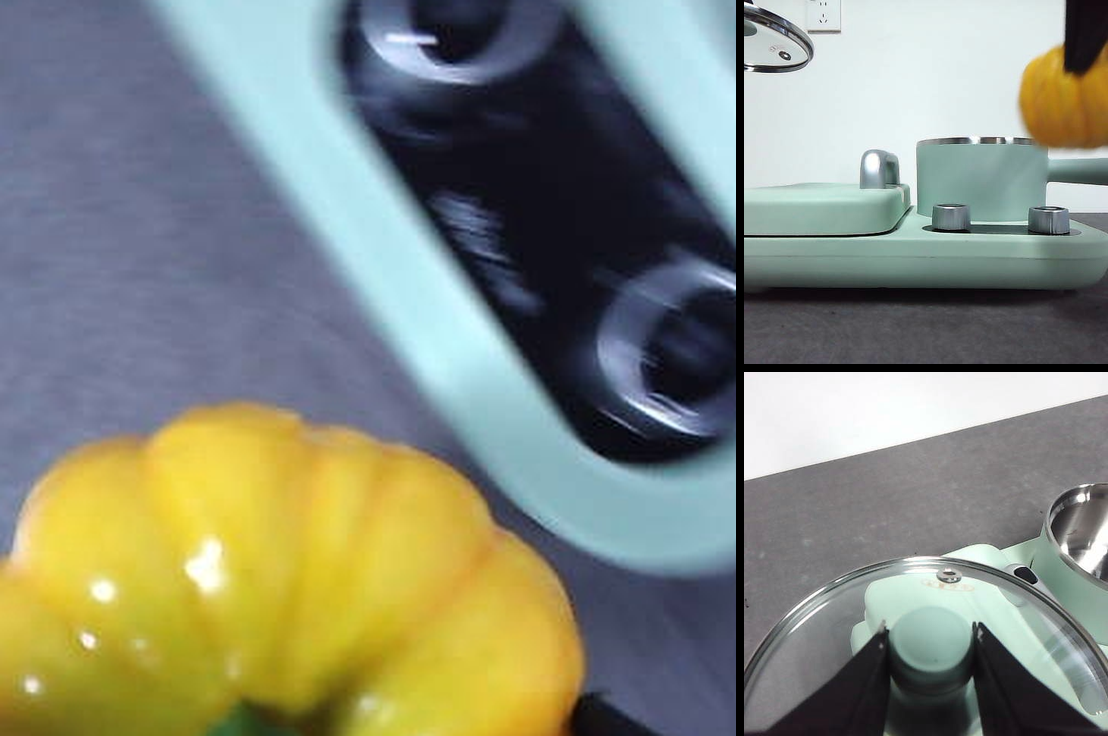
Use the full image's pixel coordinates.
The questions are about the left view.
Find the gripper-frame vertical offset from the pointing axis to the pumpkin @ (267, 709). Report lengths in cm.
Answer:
1.7 centimeters up.
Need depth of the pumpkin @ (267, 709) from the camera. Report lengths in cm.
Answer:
9.9 centimeters.
